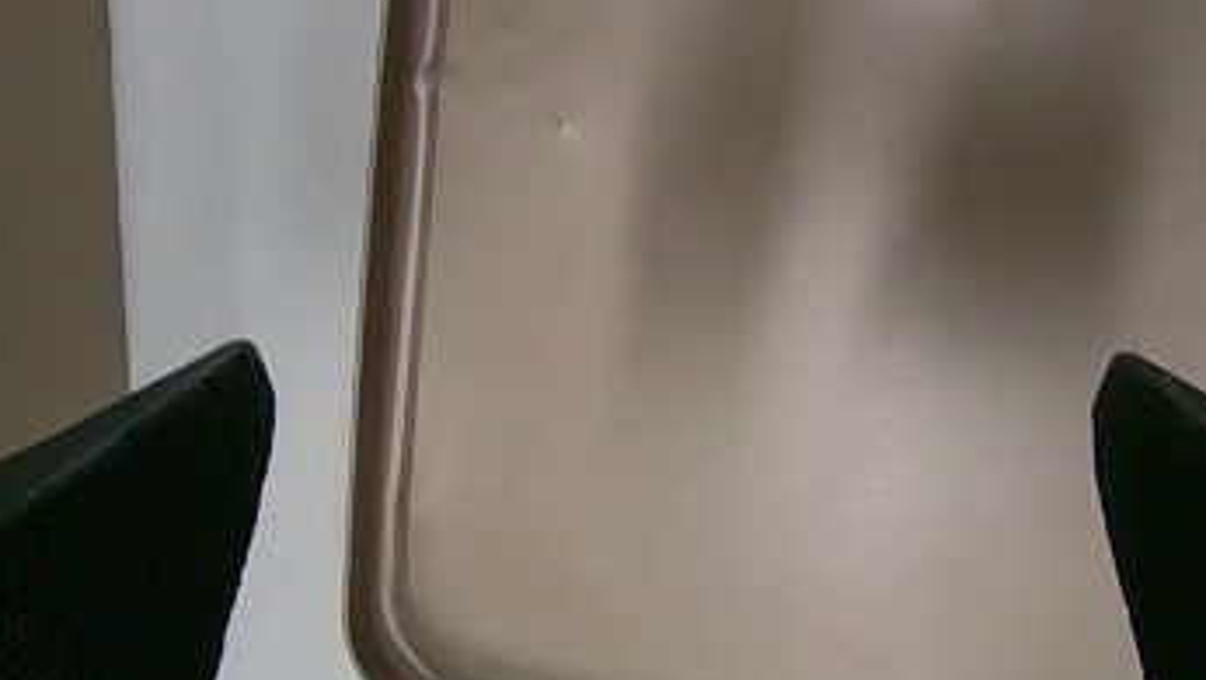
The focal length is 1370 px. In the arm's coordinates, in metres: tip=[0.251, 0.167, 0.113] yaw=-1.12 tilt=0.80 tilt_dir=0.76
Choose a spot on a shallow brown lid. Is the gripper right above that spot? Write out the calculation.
Shallow brown lid: at (942, 190)
Where the gripper would land: (846, 260)
Error right in the image ≈ 0.017 m
Error up in the image ≈ 0.013 m
Image right, in the arm's axes = (cos(yaw), sin(yaw)) = (cos(-1.12), sin(-1.12)) = (0.436, -0.900)
Image up, in the arm's axes = (-sin(yaw), cos(yaw)) = (0.900, 0.436)
Move = error right · image right + error up · image up = 0.017 · (0.436, -0.900) + 0.013 · (0.900, 0.436) = (0.019, -0.010) m
Goal = tip + move = (0.251, 0.167) + (0.019, -0.010) = (0.270, 0.157) m
Distance to move = √(0.019² + (-0.010)²) = 0.021 m
Lined up (within 0.02 m)? 0.021 ≥ 0.02, so no
